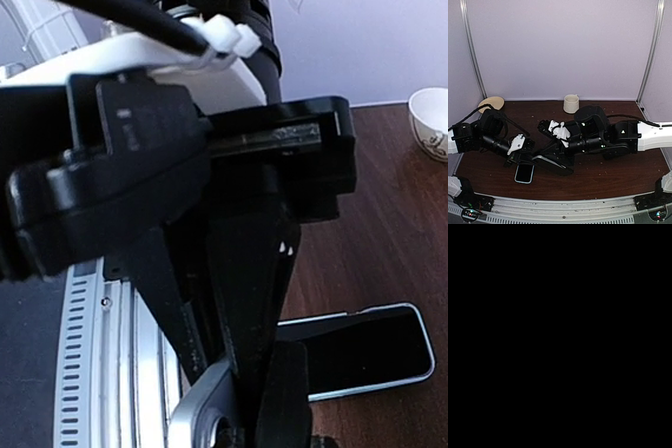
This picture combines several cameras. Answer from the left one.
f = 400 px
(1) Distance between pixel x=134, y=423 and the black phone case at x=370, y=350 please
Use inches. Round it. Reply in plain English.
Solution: The estimated distance from the black phone case at x=370, y=350 to pixel x=134, y=423 is 9 inches.
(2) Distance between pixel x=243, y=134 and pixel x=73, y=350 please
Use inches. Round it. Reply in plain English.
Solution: The estimated distance from pixel x=73, y=350 to pixel x=243, y=134 is 13 inches.
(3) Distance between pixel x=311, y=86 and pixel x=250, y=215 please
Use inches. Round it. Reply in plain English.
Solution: The estimated distance from pixel x=250, y=215 to pixel x=311, y=86 is 22 inches.
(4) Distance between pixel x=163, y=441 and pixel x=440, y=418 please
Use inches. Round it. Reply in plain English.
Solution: The estimated distance from pixel x=440, y=418 to pixel x=163, y=441 is 9 inches.
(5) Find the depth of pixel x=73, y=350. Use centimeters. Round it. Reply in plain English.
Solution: Pixel x=73, y=350 is at a depth of 37 centimeters.
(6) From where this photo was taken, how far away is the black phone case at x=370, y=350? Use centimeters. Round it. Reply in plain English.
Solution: The distance from the camera to the black phone case at x=370, y=350 is 32 centimeters.
